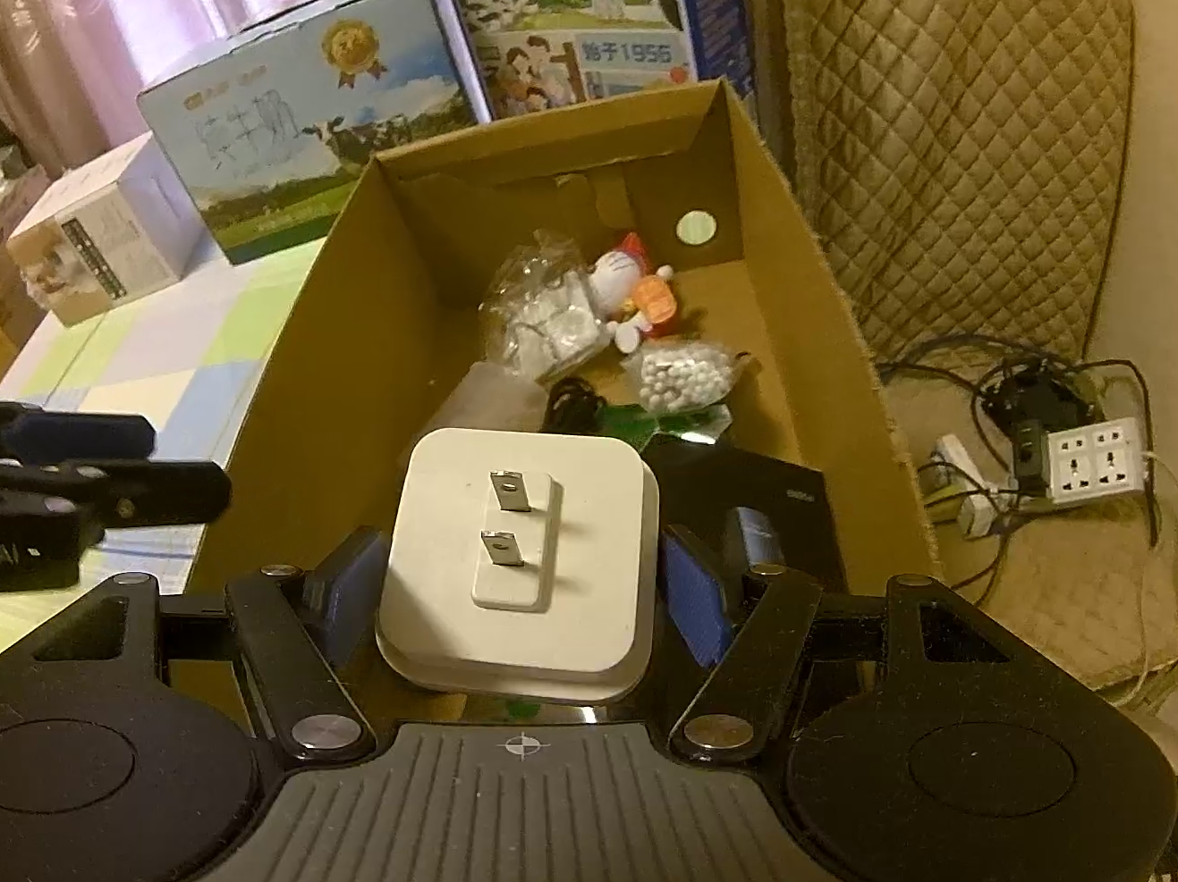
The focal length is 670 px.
1. The white charger: how wide? In centimeters, please.
Around 5cm.
2. Please report the distance between the lens and the quilted cover located at 948,48. In centimeters, please.
Around 45cm.
